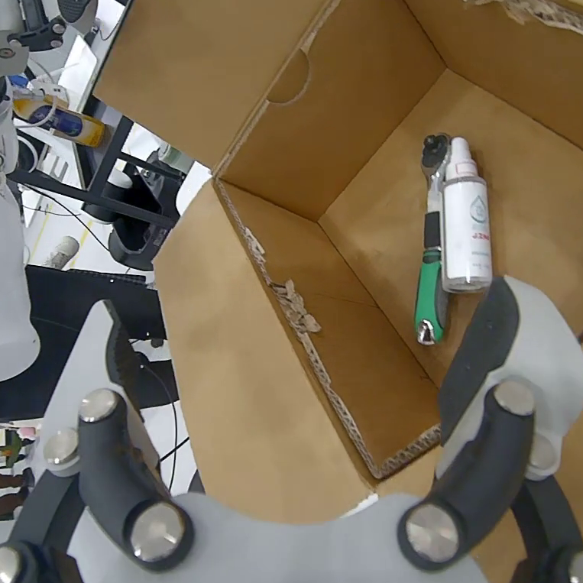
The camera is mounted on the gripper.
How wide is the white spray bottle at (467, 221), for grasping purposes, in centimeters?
about 3.8 centimeters
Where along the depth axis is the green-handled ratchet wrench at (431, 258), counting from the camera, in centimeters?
about 34.4 centimeters
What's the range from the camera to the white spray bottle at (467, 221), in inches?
about 12.4 inches
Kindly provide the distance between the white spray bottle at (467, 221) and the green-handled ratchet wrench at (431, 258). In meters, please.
about 0.049 meters
